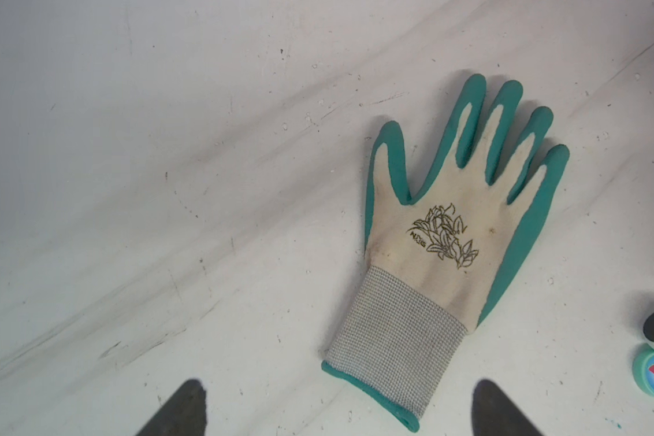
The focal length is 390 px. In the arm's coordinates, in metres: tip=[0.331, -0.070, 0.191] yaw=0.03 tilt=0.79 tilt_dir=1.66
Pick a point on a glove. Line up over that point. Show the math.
Glove: pixel (450, 241)
Where the gripper would land: (358, 351)
Error right in the picture ≈ 0.063 m
Error up in the picture ≈ 0.064 m
Picture right, in the arm's axes = (cos(yaw), sin(yaw)) = (cos(0.03), sin(0.03)) = (1.000, 0.030)
Picture up, in the arm's axes = (-sin(yaw), cos(yaw)) = (-0.030, 1.000)
Move = error right × picture right + error up × picture up = 0.063 × (1.000, 0.030) + 0.064 × (-0.030, 1.000) = (0.061, 0.066) m
Goal = tip + move = (0.331, -0.070) + (0.061, 0.066) = (0.392, -0.004) m
Distance to move = √(0.061² + 0.066²) = 0.090 m
Already lined up (within 0.02 m)? 0.090 ≥ 0.02, so no
